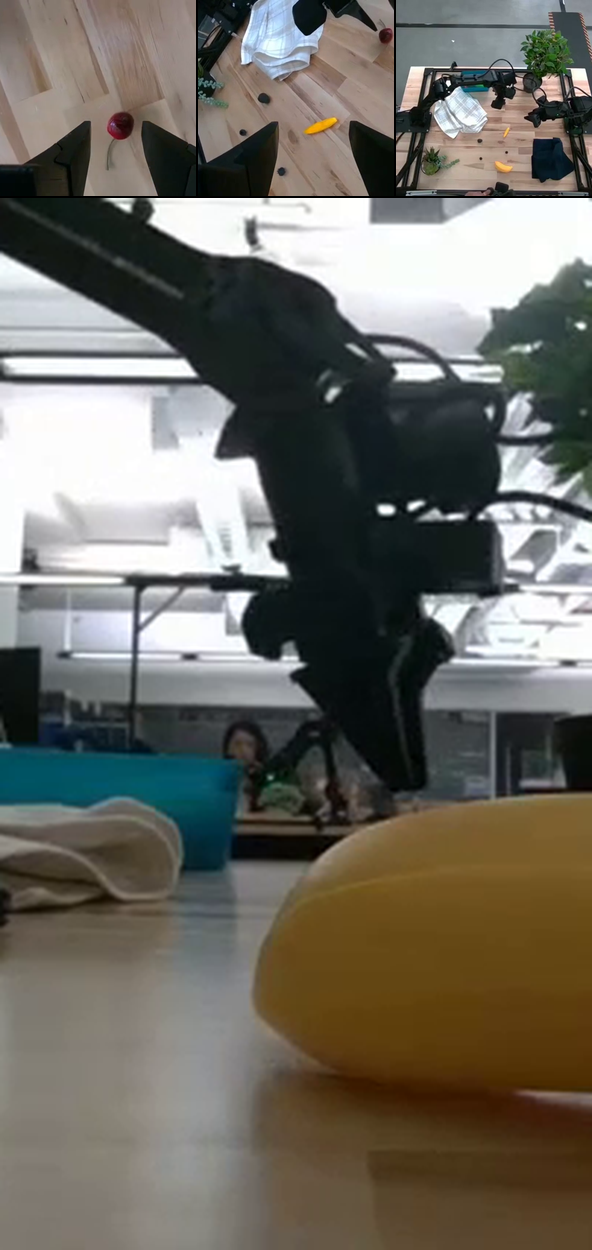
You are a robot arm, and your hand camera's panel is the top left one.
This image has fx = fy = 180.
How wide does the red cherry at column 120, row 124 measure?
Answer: 2.2 centimetres
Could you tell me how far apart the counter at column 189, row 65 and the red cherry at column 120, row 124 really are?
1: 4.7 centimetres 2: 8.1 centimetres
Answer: 2
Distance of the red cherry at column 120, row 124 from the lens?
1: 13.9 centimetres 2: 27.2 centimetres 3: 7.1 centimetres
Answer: 1
